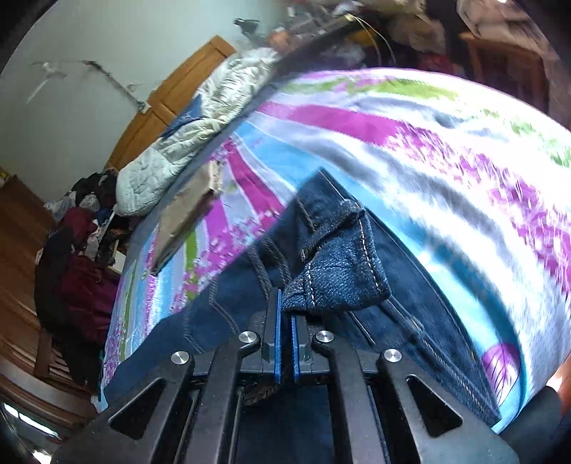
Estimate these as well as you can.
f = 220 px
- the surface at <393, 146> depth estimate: 0.24 meters
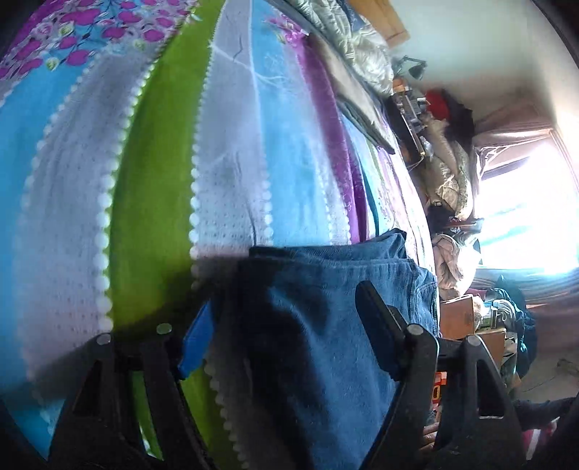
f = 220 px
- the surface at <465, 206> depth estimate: 1.35 meters
